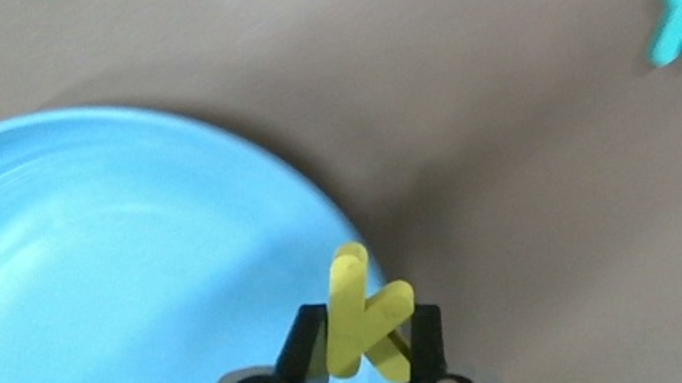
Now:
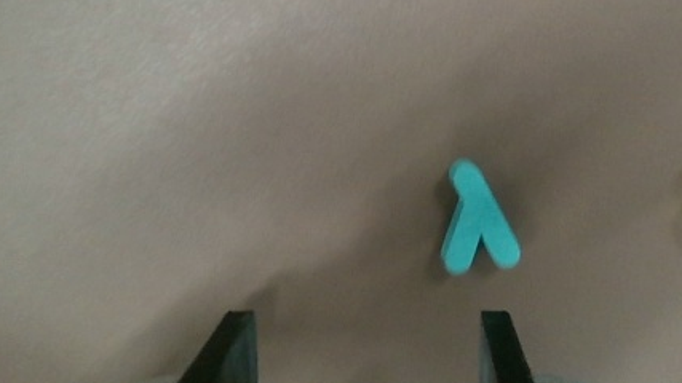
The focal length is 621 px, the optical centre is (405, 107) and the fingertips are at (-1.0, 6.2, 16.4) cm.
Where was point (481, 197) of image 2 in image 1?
out of view
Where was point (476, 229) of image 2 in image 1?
out of view
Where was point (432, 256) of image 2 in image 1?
[639, 52]
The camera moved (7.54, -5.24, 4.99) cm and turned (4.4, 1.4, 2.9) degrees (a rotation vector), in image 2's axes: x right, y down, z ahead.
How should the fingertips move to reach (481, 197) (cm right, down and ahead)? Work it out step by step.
Match in image 1: out of view, so can't triangulate
Depth by eye ≈ 18.5 cm
Right of the camera = (x − centre x) × depth / focal length = (481 − 405) × 18.5 / 621 = 2.3 cm
Down from the camera = (y − centre y) × depth / focal length = (197 − 107) × 18.5 / 621 = 2.7 cm
From the fingertips = (right, down, depth) − fingertips = (2.3, 2.7, 18.5) − (-1.0, 6.2, 16.4) = (3.3, -3.5, 2.1) cm
Between the fingers? no
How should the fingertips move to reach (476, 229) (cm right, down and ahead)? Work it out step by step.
Match in image 1: out of view, so can't triangulate
Depth by eye ≈ 18.6 cm
Right of the camera = (x − centre x) × depth / focal length = (476 − 405) × 18.6 / 621 = 2.1 cm
Down from the camera = (y − centre y) × depth / focal length = (229 − 107) × 18.6 / 621 = 3.7 cm
From the fingertips = (right, down, depth) − fingertips = (2.1, 3.7, 18.6) − (-1.0, 6.2, 16.4) = (3.1, -2.5, 2.2) cm
Between the fingers? no
